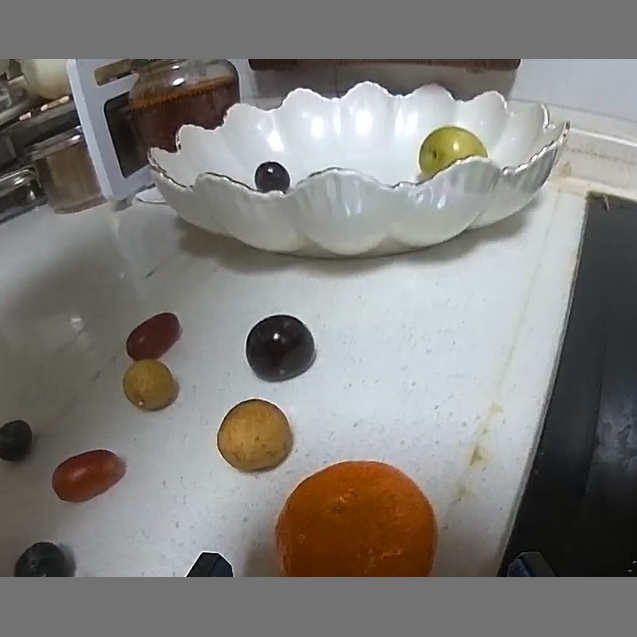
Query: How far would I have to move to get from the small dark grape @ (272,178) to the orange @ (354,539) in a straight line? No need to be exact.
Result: about 308 millimeters
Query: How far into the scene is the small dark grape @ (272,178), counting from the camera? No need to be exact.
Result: about 368 millimeters
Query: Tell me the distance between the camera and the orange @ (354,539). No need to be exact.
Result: about 109 millimeters
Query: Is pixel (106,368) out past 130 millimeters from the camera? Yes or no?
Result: yes
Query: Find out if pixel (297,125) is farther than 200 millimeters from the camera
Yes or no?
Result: yes
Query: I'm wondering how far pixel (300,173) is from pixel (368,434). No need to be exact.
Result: about 288 millimeters
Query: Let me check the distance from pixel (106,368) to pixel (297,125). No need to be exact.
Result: about 290 millimeters
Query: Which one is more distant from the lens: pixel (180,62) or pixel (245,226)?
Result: pixel (180,62)
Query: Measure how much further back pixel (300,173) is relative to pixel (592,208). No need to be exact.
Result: about 91 millimeters
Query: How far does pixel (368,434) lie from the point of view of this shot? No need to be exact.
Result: about 179 millimeters
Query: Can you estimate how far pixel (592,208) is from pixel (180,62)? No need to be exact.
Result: about 356 millimeters
